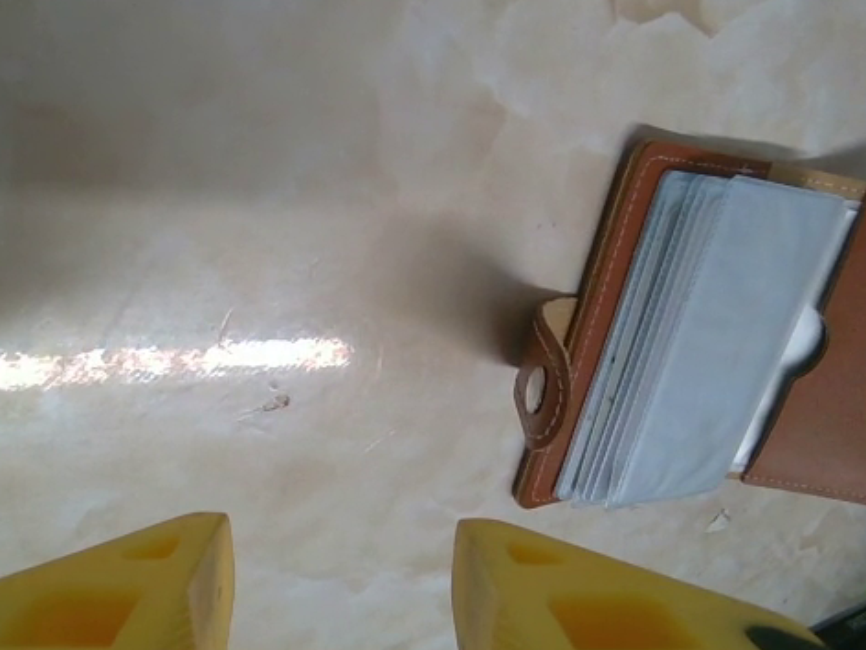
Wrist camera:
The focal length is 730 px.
**Question:** The card holder near (850, 426) sits on which side of the fingers, left or right?
**Answer:** right

**Question:** Still short of the card holder near (850, 426) after the jaws advance 3 in straight ahead? Reply YES or NO.
**Answer:** YES

